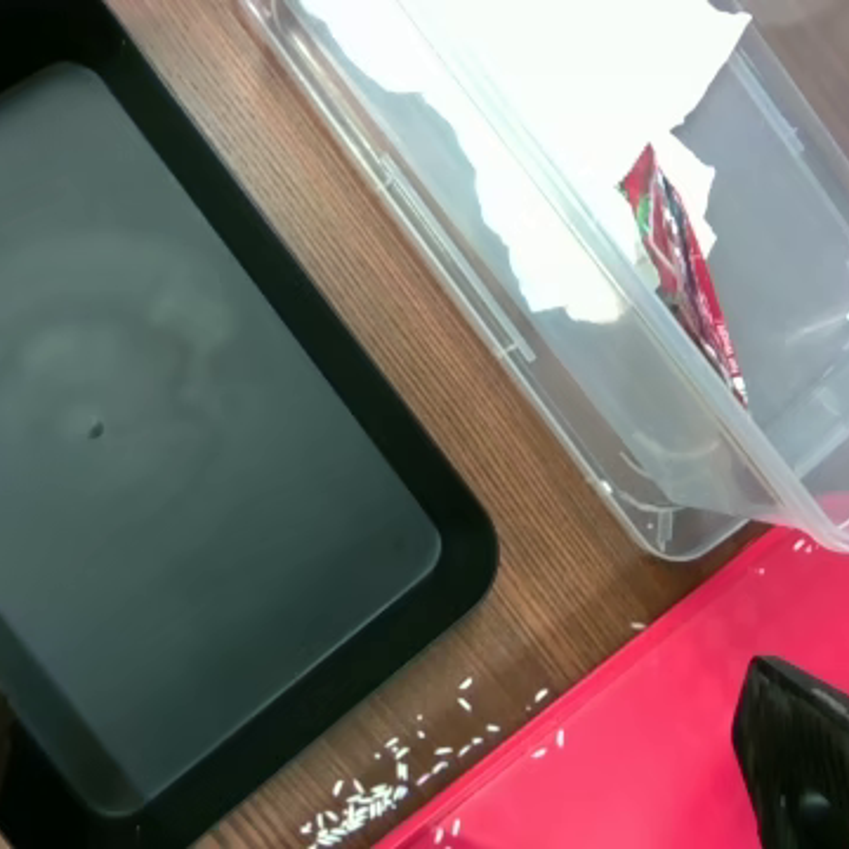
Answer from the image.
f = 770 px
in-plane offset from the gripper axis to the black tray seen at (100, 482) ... 10.3 cm to the left, 7.4 cm down
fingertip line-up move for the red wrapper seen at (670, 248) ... 10.9 cm to the right, 0.7 cm up
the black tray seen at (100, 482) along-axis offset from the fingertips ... 17.9 cm
